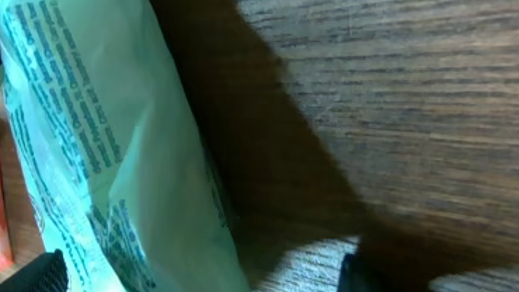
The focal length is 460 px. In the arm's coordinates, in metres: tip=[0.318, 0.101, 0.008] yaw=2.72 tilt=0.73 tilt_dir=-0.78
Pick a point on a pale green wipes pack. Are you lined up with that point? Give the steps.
Pale green wipes pack: pixel (117, 170)
Going straight down, the gripper lands at: (201, 275)
Error right in the image ≈ -0.016 m
Error up in the image ≈ 0.021 m
Image right, in the arm's axes = (cos(yaw), sin(yaw)) = (cos(2.72), sin(2.72)) = (-0.912, 0.409)
Image up, in the arm's axes = (-sin(yaw), cos(yaw)) = (-0.409, -0.912)
Move = error right · image right + error up · image up = -0.016 · (-0.912, 0.409) + 0.021 · (-0.409, -0.912) = (0.006, -0.026) m
Target = tip + move = (0.318, 0.101) + (0.006, -0.026) = (0.324, 0.075) m
Distance to move = √(0.006² + (-0.026)²) = 0.027 m
Lined up (within 0.02 m)? 0.027 ≥ 0.02, so no
